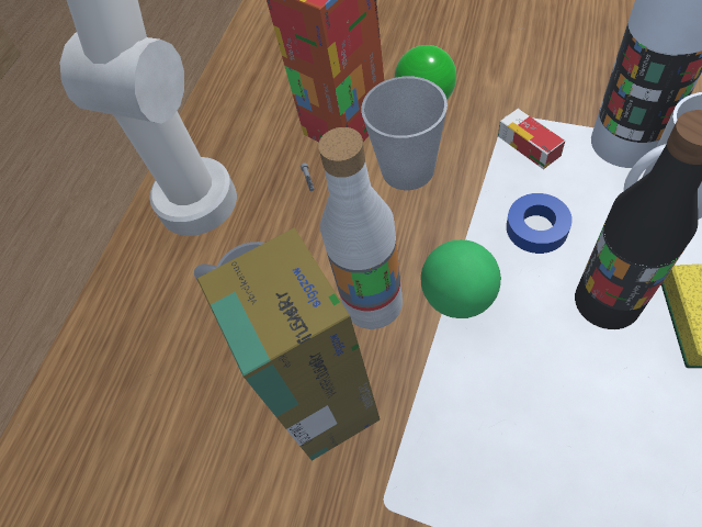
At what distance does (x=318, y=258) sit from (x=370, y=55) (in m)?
0.22

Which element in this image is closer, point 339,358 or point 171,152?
point 339,358

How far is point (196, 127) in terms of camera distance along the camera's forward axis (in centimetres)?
74.4

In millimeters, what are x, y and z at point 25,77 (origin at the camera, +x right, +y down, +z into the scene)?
(-1292, -738, 2290)

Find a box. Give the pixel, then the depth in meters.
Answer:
(293,342), 0.333 meters

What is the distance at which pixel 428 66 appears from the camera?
649 mm

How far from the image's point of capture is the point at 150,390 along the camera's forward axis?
0.56 metres

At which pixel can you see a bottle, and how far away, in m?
(359, 234), 0.437 m

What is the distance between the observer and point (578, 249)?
0.58m

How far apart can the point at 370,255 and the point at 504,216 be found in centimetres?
22.3

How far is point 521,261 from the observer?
1.913 feet

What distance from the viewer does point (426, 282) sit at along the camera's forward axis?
1.726 feet

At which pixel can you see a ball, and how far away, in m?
(461, 279), 0.503 m

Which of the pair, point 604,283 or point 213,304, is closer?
point 213,304

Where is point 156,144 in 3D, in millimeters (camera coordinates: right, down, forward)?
(-187, -114, 553)

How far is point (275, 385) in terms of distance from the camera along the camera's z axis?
14.07 inches

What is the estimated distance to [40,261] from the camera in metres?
1.80

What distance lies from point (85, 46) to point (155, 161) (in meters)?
0.13

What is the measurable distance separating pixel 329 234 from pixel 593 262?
0.743ft

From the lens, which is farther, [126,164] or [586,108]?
[126,164]
